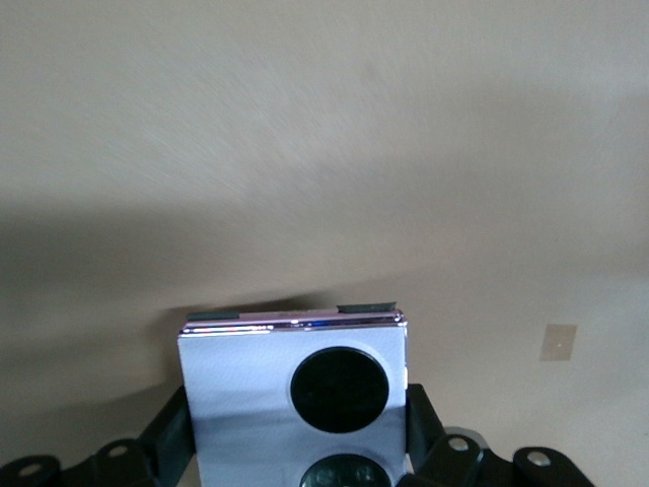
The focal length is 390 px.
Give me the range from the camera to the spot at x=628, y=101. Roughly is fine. approx. 23 cm
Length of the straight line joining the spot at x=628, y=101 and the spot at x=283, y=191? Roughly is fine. approx. 22 cm
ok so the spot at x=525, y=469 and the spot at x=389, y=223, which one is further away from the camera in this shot the spot at x=389, y=223
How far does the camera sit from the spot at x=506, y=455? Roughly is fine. approx. 24 cm
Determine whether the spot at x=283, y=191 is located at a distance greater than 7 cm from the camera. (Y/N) Y
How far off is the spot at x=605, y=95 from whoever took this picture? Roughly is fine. approx. 22 cm
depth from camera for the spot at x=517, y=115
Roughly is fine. approx. 20 cm
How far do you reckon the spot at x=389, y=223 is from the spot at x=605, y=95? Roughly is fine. approx. 16 cm
